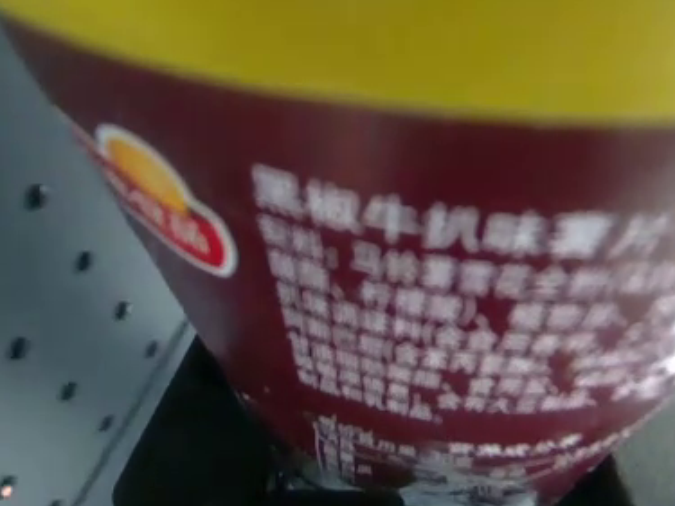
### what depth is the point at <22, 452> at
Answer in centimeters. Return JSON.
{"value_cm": 13.6}

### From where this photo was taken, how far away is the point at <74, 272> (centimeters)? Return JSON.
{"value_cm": 13.4}

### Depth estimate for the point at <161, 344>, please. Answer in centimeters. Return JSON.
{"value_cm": 18.1}

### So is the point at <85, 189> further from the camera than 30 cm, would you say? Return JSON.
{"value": false}

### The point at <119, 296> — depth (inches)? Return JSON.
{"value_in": 6.0}

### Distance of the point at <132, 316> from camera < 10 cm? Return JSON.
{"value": false}

